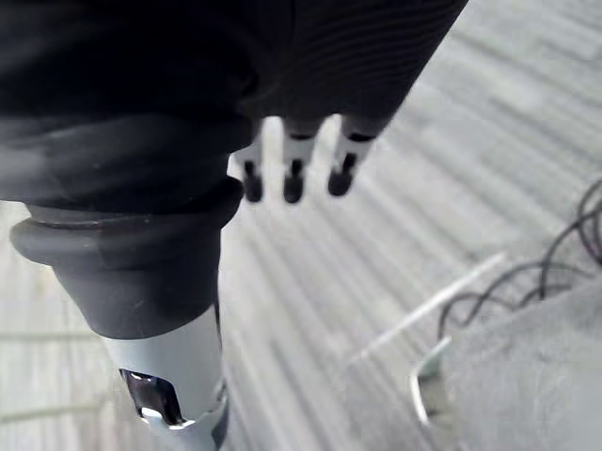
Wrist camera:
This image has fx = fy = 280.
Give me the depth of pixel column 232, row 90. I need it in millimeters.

Around 56 millimeters

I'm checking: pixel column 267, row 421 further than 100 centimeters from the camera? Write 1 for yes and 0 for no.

0

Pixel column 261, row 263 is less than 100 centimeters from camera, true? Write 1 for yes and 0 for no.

1

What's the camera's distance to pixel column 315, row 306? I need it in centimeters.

Around 56.6 centimeters

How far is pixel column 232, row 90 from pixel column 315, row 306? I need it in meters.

Around 0.540 meters

